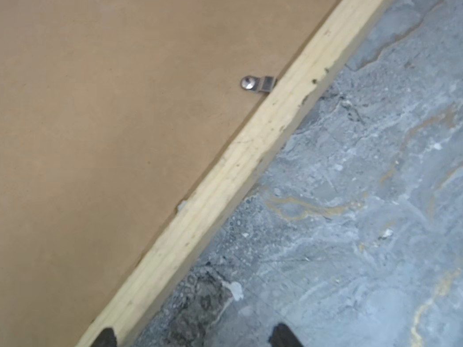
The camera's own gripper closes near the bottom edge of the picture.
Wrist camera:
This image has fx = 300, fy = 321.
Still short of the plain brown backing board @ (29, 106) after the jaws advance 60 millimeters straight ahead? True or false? True
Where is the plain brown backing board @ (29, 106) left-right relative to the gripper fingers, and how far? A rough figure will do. 4 inches left
